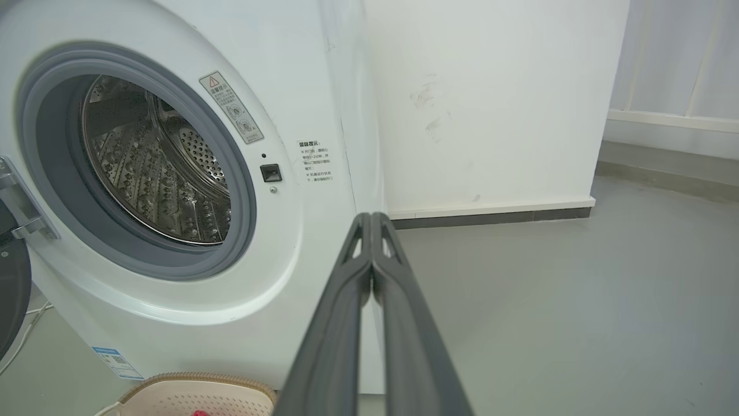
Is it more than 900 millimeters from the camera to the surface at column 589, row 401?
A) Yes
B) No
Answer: B
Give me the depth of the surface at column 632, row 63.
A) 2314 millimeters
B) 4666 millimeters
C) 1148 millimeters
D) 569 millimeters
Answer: C
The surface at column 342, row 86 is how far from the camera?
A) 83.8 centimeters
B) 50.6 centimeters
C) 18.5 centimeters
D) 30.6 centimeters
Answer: D
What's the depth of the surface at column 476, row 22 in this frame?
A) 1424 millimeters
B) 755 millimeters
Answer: B
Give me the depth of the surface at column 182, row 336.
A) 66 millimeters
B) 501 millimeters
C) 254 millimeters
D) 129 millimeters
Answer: B
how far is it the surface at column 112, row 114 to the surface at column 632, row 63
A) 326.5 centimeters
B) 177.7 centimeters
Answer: B
